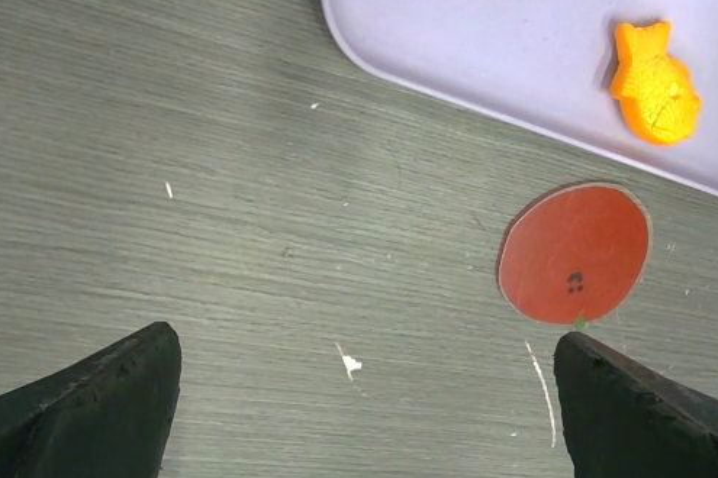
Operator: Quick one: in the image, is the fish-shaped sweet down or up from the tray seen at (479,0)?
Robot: Down
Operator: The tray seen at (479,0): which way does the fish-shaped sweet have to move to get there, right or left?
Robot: Left
